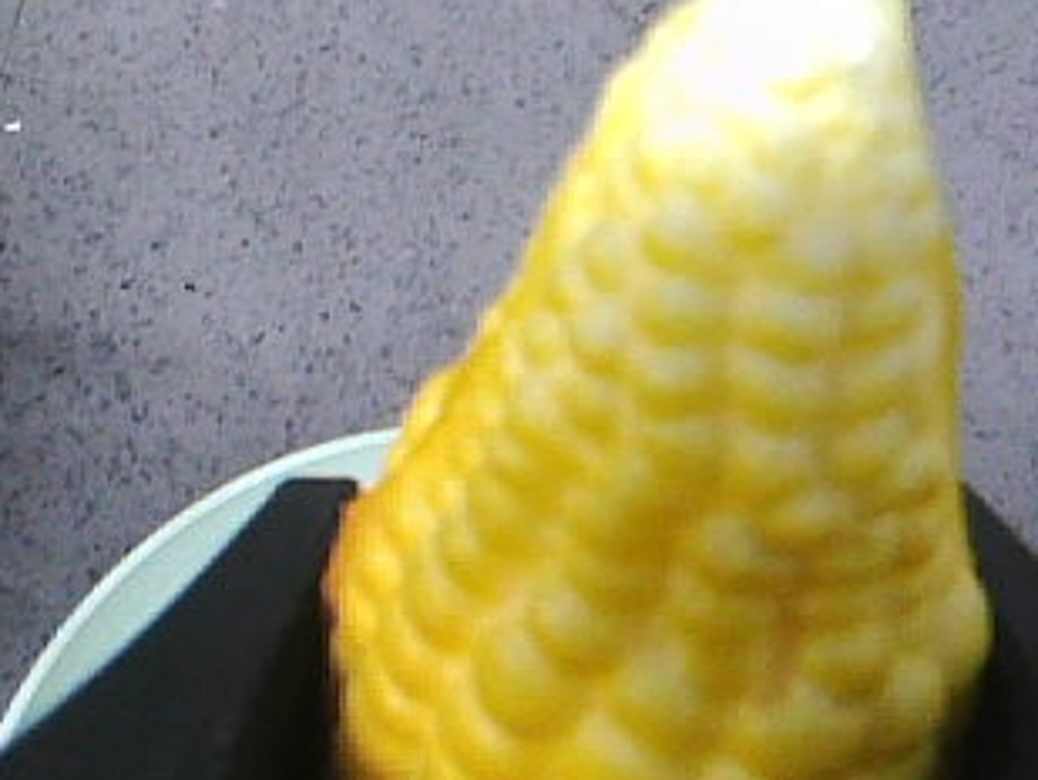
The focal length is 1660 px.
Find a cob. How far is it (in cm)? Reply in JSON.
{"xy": [656, 606], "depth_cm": 8.6}
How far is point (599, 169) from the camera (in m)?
0.087
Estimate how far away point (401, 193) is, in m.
0.436
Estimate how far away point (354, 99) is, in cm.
44.6
